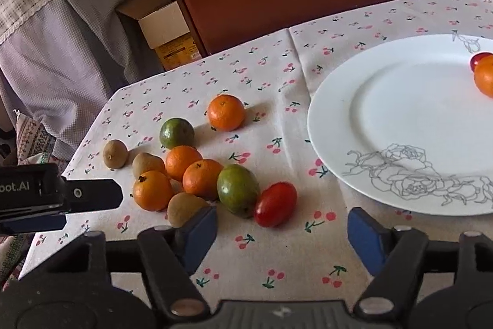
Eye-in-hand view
### Suppose the image were accidentally flipped top-to-bottom. On which side of centre would the orange @ <492, 69> then be, right or left?
right

### Suppose a gust pushed the green fruit @ <236, 185> leftward in the camera's view. Would that bring it nearer to the orange @ <492, 69> side to side?
no

### If you counted objects on each side of the photo's vertical midline, which side's count, left or right, would include the cardboard box @ <157, 15>?
left

